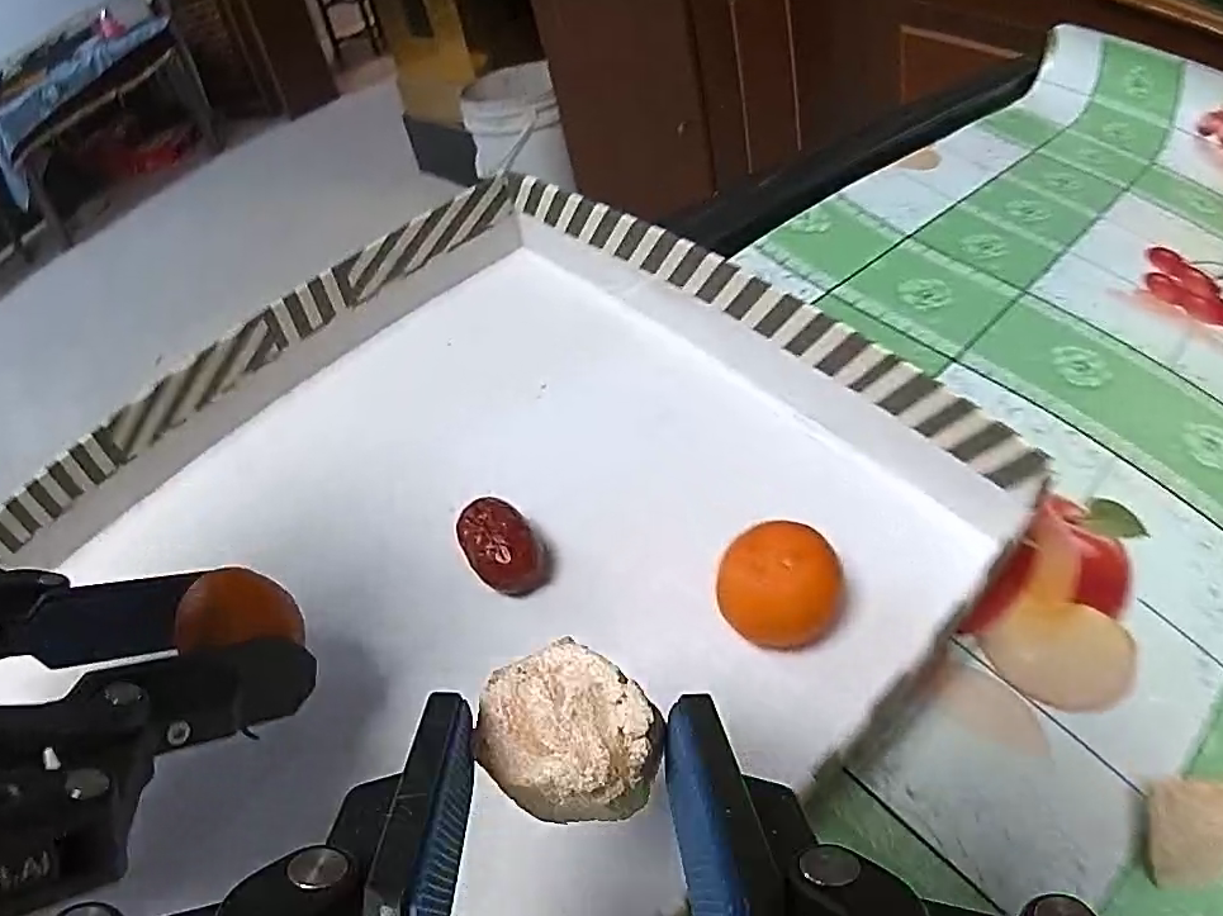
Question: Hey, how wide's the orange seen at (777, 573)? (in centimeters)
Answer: approximately 3.0 centimeters

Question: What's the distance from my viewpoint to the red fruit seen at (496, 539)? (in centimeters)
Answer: approximately 20.2 centimeters

